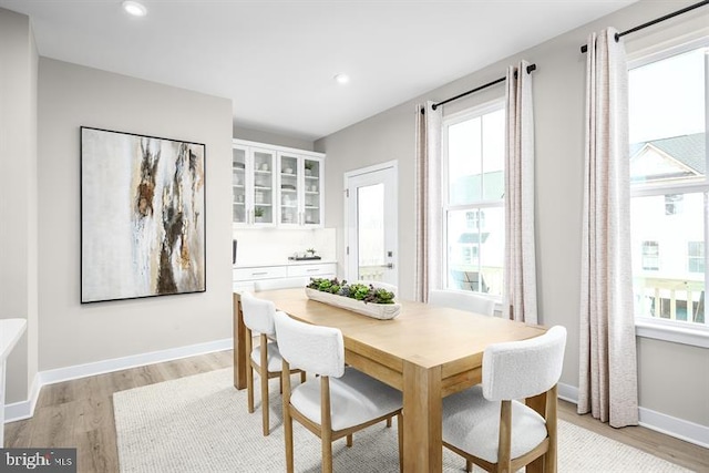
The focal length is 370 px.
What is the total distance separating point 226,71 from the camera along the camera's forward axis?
10.8ft

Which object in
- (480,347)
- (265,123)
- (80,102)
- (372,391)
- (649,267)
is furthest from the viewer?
(265,123)

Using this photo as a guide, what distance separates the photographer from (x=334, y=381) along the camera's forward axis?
1.84 metres

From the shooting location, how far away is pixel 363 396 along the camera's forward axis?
5.57 feet

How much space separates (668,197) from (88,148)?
14.4ft

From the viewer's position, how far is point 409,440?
127 cm

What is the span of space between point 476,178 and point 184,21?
265cm

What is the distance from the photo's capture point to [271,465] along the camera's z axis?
6.26 feet

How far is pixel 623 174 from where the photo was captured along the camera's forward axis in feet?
7.69

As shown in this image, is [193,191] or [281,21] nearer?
[281,21]

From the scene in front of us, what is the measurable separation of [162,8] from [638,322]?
3693 millimetres

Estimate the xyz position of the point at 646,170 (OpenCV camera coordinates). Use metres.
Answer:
(1.92, -0.44, 2.42)

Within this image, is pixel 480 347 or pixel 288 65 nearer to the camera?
pixel 480 347

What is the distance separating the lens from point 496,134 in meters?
3.24

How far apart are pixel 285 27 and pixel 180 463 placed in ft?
9.18

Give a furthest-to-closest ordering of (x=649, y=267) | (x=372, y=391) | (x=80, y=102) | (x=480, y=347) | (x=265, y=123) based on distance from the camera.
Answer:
(x=265, y=123), (x=80, y=102), (x=649, y=267), (x=372, y=391), (x=480, y=347)

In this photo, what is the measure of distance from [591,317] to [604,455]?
2.69 ft

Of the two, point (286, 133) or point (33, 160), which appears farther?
point (286, 133)

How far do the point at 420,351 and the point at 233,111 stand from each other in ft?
12.6

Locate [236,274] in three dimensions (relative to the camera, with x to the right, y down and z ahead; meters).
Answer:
(-1.37, 0.44, 4.28)

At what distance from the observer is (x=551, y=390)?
56.6 inches

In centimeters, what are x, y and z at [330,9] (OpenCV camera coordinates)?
(-16, -149, 240)

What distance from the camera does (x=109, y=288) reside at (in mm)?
3242
